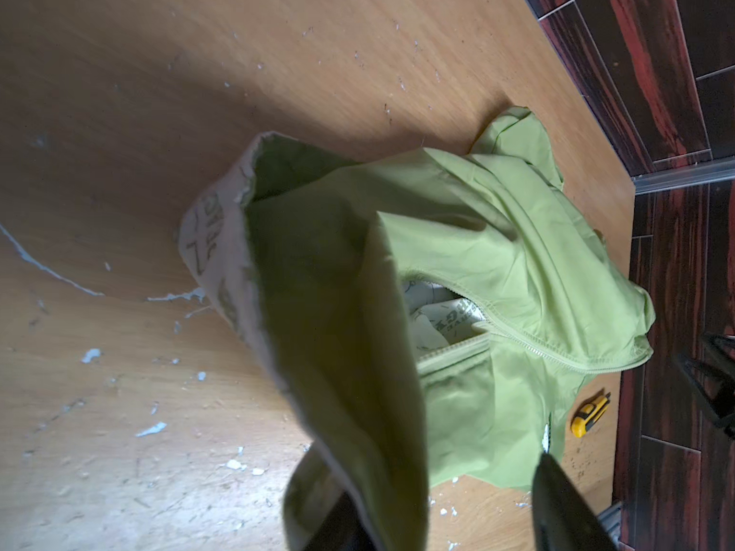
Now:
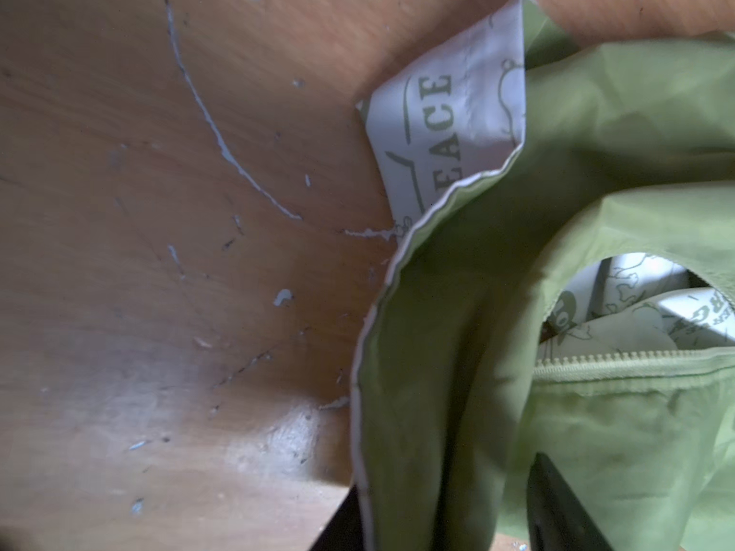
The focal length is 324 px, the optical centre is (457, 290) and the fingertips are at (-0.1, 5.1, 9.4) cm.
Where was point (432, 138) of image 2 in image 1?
[208, 231]
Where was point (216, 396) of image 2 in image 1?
[30, 443]
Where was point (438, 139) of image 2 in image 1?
[216, 232]
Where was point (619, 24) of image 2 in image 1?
[373, 131]
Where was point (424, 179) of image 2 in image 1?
[202, 252]
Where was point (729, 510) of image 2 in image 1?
[506, 443]
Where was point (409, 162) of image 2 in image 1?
[194, 244]
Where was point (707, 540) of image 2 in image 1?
[497, 469]
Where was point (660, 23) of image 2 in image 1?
[408, 128]
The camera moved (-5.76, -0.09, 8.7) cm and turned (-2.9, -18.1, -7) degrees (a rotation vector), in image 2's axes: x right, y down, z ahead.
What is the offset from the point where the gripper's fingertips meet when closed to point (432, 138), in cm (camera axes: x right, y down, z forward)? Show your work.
Match in image 1: (208, 231)
Lens distortion: small
Corrected for the turn = (208, 231) rotated by (2.9, 18.1, 7) degrees = (349, 205)
Disparity in x = 349 - 432 = -83 px
Pixels from centre = 349 - 457 = -108 px
Depth = (focal length * move right - pixels from centre * move ahead) / disparity = (324 * (-5.76) - (-108) * 8.7) / (-83) = (-1866.24 - (-939.6)) / (-83) = -926.64 / (-83) = 11.2 cm
Right of the camera: about -0.9 cm
Down from the camera: about -5.0 cm
From the fingertips = (right, down, depth) - fingertips = (-0.9, -5.0, 11.2) - (-0.1, 5.1, 9.4) = (-0.8, -10.1, 1.8) cm
If I closed now, would that point be between the fingertips? no
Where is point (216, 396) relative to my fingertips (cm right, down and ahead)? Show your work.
Match in image 1: (30, 443)
Lens distortion: small, but non-square pixels can throw off triangulation
Depth by eye: about 11.2 cm
Right of the camera: about -8.4 cm
Down from the camera: about 3.4 cm
From the fingertips = (right, down, depth) - fingertips = (-8.4, 3.4, 11.2) - (-0.1, 5.1, 9.4) = (-8.3, -1.7, 1.8) cm
If I closed now, would that point be between the fingertips? no
